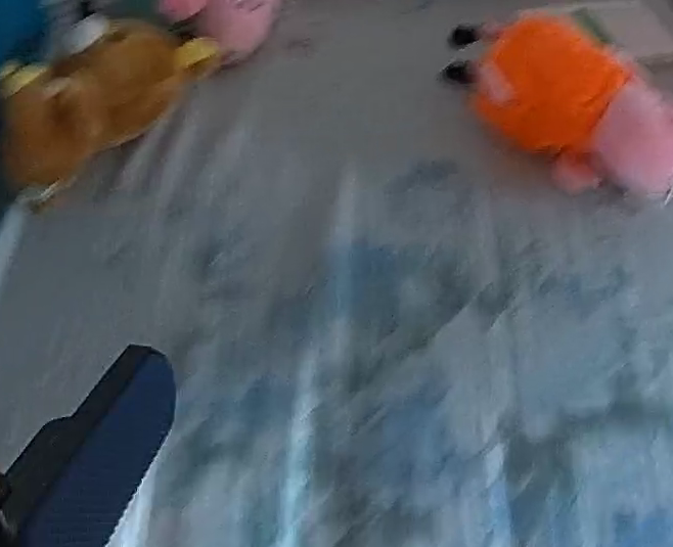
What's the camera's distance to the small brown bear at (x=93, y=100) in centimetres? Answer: 41.4 cm
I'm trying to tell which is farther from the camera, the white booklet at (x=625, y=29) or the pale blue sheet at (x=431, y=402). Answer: The white booklet
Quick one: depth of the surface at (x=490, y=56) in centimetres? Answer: 45.5 cm
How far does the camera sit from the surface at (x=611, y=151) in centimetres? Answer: 43.4 cm
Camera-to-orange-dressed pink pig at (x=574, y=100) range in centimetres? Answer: 42.9 cm
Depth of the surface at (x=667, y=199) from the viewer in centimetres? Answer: 44.6 cm
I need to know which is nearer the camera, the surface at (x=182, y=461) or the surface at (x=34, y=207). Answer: The surface at (x=182, y=461)
